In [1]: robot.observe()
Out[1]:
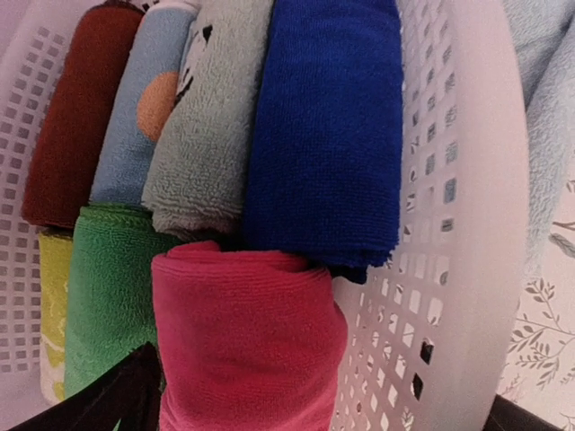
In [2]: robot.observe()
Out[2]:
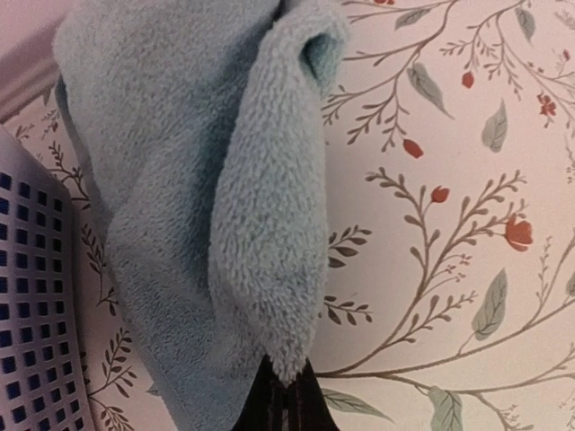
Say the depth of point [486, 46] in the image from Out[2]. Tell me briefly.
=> 12.6 centimeters, roughly.
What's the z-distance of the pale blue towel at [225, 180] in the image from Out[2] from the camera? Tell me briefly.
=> Estimated at 8.3 centimeters.
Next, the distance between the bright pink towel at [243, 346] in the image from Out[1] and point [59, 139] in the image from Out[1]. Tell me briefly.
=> About 15.3 centimeters.
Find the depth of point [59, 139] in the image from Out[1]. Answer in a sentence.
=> It's roughly 14.2 centimeters from the lens.
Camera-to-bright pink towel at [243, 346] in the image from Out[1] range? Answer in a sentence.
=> I'd say 9.2 centimeters.
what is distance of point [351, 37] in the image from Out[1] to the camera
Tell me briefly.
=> Around 10.6 centimeters.
